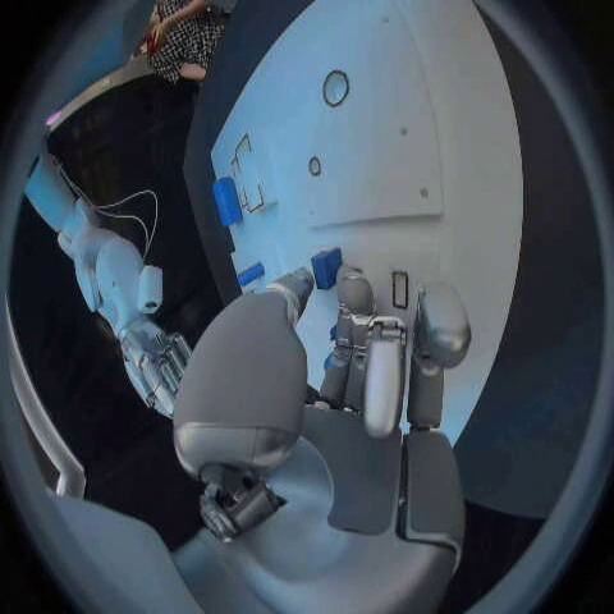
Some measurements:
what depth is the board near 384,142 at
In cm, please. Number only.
8.2
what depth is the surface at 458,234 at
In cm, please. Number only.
7.7
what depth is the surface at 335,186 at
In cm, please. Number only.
11.8
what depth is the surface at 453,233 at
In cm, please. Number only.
7.9
